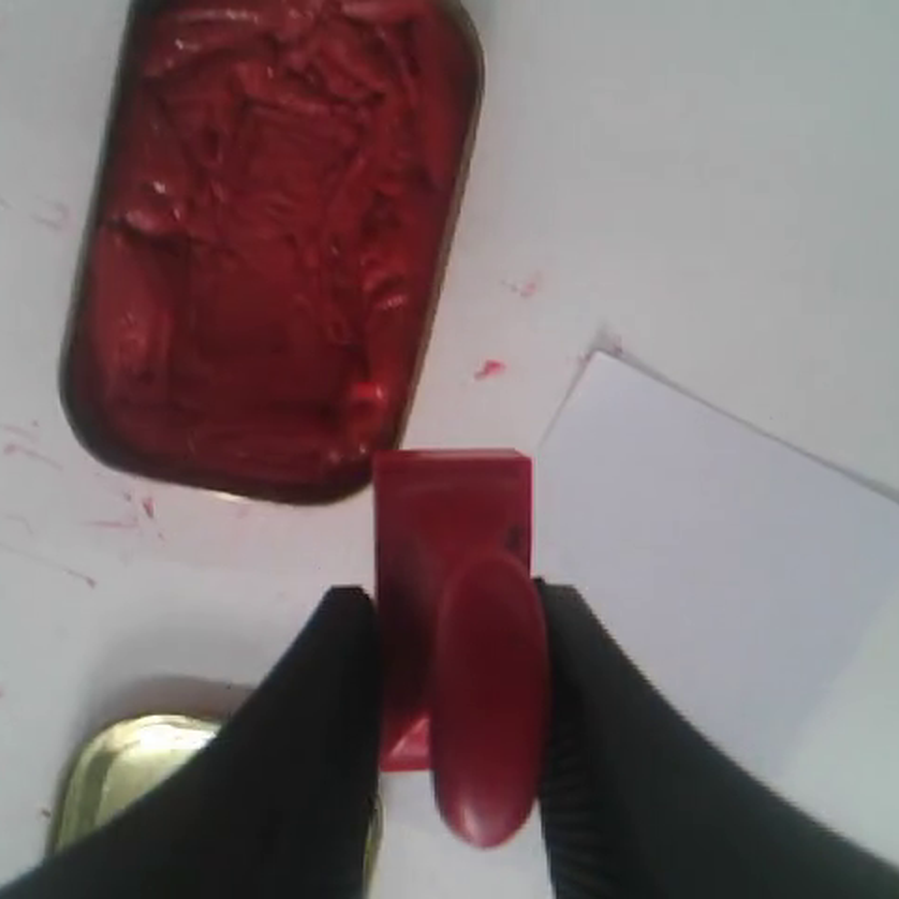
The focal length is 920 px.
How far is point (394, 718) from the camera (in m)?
0.110
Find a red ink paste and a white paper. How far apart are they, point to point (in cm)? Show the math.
Red ink paste: pixel (293, 135), depth: about 22.7 cm
White paper: pixel (736, 562), depth: about 25.7 cm
Difference in the image plane: about 16.2 cm
Depth difference = 25.7 - 22.7 = 3.0 cm
Total distance = sqrt(difference in the image plane^2 + depth difference^2) = sqrt(16.2^2 + 3.0^2) = 16.5 cm
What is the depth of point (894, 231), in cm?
25.0
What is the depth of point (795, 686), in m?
0.261
